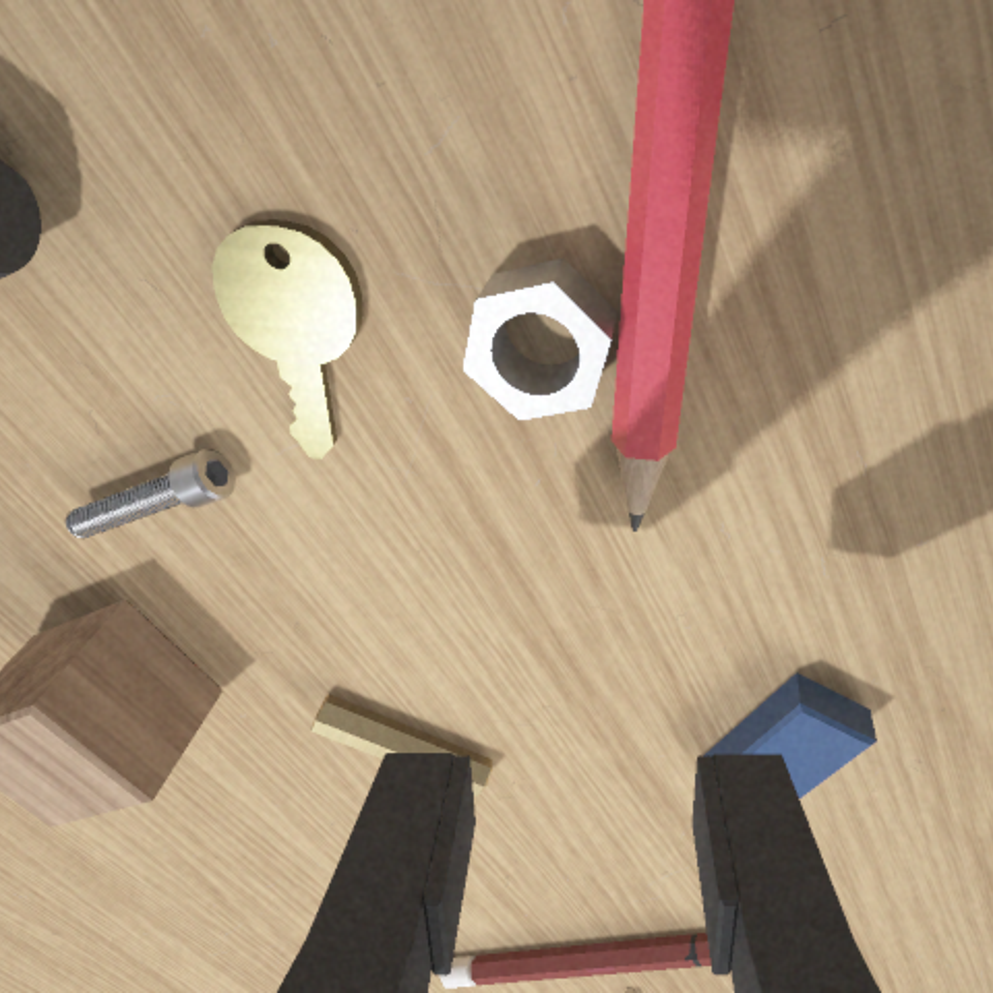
To grasp the block near (803, 731), the jaws have to slide right.
Reaching the nut means the fingers travel 0.9 cm to the left, 5.1 cm up and 3.2 cm forward.
Aiming the tool tip at the bolt without moving forward requires 6.9 cm to the left and 3.0 cm up.
